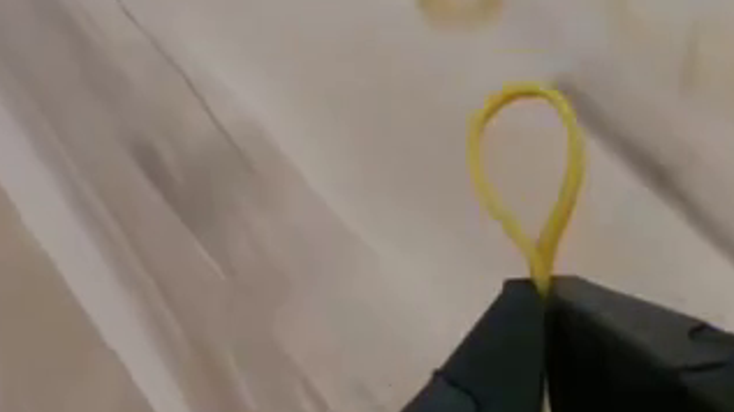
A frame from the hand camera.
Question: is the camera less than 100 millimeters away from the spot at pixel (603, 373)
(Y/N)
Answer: Y

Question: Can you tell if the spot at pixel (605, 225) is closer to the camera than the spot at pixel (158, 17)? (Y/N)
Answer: Y

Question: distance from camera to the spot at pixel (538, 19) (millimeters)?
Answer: ~295 millimeters

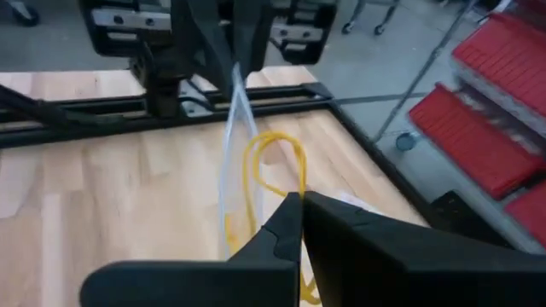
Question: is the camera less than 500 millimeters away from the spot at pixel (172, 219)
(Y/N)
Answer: Y

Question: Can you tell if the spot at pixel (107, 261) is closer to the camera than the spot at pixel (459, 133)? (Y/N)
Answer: Y

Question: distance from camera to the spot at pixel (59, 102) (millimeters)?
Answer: ~437 millimeters

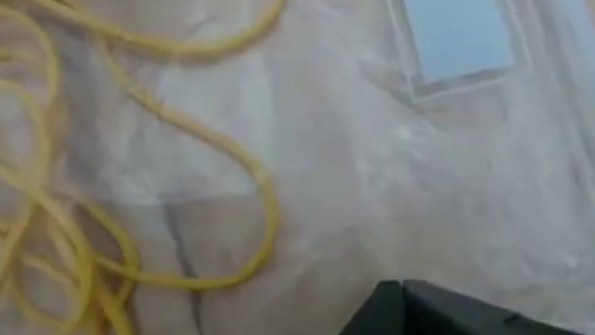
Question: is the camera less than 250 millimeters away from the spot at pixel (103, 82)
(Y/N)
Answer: Y

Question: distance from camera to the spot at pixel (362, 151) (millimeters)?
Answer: ~110 millimeters

